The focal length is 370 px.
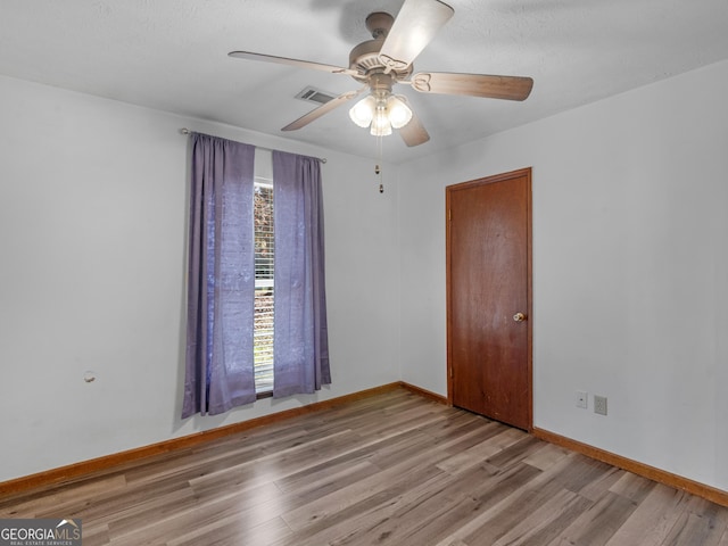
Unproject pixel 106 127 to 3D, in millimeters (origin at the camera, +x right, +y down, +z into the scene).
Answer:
(-1748, -984, 2514)

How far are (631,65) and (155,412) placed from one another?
3808 millimetres

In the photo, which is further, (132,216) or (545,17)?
(132,216)

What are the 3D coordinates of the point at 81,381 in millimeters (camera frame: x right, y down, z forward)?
(-1856, 713, 2432)

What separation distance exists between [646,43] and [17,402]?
4.07m

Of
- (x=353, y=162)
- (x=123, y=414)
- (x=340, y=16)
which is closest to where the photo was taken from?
(x=340, y=16)

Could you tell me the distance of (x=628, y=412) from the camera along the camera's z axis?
245 cm

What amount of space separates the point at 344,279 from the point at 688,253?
262 cm

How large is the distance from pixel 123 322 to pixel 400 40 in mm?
2490

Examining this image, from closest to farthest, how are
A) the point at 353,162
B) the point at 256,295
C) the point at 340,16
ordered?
the point at 340,16, the point at 256,295, the point at 353,162

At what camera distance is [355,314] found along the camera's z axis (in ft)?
12.5

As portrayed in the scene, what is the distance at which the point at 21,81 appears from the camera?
2246 millimetres

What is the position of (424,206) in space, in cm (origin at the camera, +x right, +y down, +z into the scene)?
(64, -70, 387)

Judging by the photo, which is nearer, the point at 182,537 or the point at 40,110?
the point at 182,537

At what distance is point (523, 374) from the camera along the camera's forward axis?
301 cm

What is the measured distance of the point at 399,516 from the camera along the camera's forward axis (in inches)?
78.8

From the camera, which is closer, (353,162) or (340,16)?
(340,16)

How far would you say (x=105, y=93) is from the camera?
244 centimetres

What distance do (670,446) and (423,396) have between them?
2.05 metres

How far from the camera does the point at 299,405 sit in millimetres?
3416

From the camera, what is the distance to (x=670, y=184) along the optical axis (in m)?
2.27

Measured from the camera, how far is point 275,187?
3.18 meters

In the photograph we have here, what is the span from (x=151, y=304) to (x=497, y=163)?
298 cm
